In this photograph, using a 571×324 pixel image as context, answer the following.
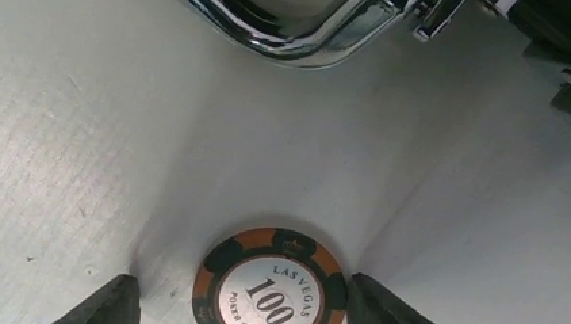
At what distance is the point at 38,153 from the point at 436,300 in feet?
0.351

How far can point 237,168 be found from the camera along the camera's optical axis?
14.0 centimetres

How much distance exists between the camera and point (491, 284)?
15.2 cm

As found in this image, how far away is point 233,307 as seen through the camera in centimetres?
15.0

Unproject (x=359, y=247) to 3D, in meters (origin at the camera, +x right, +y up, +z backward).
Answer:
(0.018, -0.022, -0.147)

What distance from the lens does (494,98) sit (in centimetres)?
13.7

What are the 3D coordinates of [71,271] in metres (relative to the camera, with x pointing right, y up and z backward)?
(-0.056, -0.028, -0.146)

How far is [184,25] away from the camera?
0.129 metres

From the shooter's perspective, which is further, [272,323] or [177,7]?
[272,323]

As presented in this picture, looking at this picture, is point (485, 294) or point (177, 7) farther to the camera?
point (485, 294)

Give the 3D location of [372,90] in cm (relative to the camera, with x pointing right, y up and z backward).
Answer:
(1.9, 1.6, -13.6)

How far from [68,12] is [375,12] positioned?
67 mm

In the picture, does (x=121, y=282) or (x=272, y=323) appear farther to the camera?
(x=272, y=323)

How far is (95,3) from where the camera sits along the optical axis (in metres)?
0.127

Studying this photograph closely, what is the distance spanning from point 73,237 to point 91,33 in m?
0.050

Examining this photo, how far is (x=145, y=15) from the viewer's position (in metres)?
0.128

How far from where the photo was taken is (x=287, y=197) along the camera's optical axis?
14.2 cm

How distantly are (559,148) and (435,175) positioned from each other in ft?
0.097

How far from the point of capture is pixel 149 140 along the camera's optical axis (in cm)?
13.6

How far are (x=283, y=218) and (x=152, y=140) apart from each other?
3.7 cm

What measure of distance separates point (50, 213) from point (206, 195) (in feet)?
0.128
